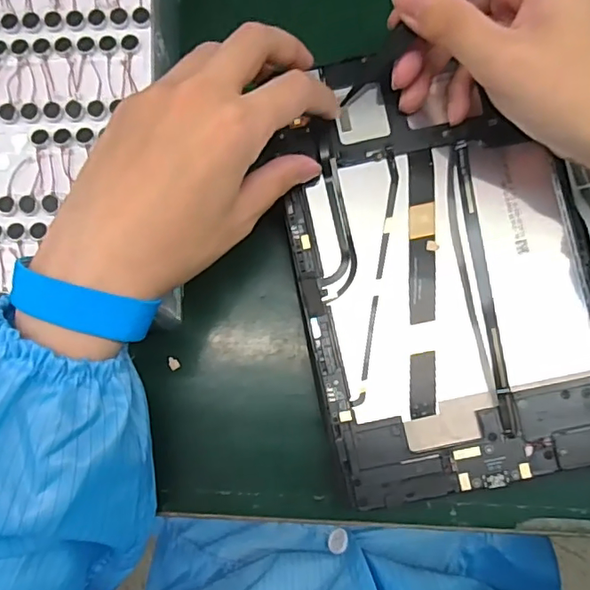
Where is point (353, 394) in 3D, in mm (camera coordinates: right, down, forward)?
(30, 54, 272)

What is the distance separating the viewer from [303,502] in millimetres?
283

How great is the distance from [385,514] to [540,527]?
0.282ft

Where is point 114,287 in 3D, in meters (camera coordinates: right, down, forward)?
(-0.076, -0.002, 0.214)

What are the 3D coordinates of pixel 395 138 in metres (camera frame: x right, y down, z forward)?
(0.054, -0.084, 0.301)

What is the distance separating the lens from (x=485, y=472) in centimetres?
26.2

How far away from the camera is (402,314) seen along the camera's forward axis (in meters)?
0.281

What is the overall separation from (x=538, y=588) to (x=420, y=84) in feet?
1.422

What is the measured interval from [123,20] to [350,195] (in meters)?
0.156

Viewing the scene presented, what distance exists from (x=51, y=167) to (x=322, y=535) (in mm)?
333

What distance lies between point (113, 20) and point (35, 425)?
0.222m

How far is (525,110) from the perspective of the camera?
0.256m

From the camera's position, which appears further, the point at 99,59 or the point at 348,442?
the point at 99,59

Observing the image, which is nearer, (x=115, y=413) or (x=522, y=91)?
(x=115, y=413)

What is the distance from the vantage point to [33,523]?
19.7 cm

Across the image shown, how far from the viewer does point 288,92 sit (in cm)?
23.9

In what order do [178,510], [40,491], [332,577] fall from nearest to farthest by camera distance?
1. [40,491]
2. [178,510]
3. [332,577]

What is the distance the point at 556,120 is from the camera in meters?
0.251

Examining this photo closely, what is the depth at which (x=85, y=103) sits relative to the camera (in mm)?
288

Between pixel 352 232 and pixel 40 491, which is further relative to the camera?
pixel 352 232

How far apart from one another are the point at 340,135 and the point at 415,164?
44 mm

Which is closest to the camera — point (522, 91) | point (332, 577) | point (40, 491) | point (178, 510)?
point (40, 491)

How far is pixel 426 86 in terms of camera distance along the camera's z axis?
0.295 metres
